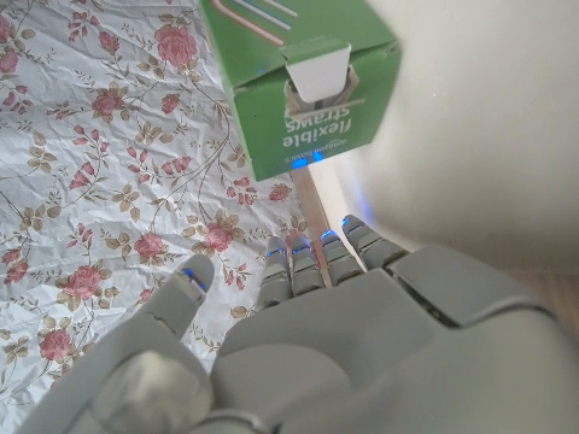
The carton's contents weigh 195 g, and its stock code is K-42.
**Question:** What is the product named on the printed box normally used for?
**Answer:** It is normally used for sipping drinks.

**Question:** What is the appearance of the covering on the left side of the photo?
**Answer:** It is a crinkled white covering printed with pink flowers and brownish leaves.

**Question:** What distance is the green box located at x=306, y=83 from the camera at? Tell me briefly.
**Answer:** 9.4 cm from the camera.

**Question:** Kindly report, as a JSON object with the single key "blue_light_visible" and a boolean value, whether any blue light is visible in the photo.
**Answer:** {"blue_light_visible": true}

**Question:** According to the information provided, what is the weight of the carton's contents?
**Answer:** 195 g

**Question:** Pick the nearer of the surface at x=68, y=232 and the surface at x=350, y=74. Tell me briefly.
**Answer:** That would be the surface at x=350, y=74.

